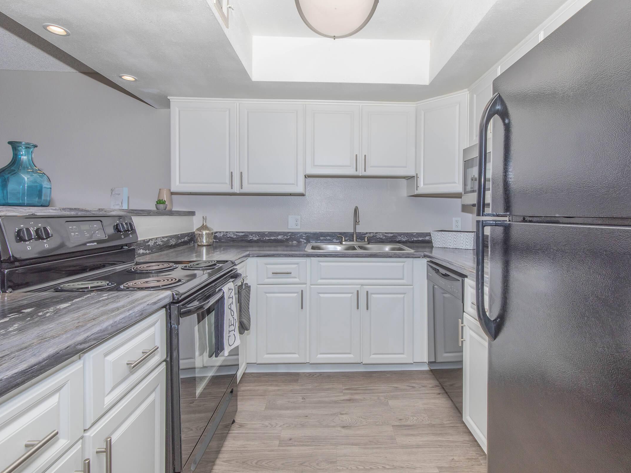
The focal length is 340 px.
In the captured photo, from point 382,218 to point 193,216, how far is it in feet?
5.59

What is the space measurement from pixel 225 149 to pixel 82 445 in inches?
89.4

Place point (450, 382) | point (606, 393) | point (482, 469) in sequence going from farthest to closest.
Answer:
point (450, 382) > point (482, 469) > point (606, 393)

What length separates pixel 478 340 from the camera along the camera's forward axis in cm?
154

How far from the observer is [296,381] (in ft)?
7.64

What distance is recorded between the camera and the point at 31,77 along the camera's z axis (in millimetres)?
3049

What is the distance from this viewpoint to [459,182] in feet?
8.02

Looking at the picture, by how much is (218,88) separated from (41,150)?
70.1 inches

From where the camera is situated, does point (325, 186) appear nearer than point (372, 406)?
No

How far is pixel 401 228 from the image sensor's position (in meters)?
3.05

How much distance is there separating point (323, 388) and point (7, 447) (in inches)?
73.5

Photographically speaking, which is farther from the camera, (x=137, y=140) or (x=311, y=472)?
(x=137, y=140)

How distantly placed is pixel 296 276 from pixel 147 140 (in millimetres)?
1883

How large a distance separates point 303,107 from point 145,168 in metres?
1.52

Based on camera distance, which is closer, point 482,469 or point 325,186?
point 482,469

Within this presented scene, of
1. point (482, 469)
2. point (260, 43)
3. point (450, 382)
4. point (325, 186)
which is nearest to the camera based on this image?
point (482, 469)

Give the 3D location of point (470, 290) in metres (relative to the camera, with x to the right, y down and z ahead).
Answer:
(0.77, 0.27, 1.65)

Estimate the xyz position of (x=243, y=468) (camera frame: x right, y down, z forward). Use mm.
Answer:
(-319, 1040, 1529)

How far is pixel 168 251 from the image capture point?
244 cm

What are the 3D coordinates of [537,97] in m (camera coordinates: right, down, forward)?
(0.50, -0.31, 0.74)

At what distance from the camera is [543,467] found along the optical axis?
0.71 metres

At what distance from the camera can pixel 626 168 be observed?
0.52m

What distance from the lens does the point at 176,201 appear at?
10.1 ft
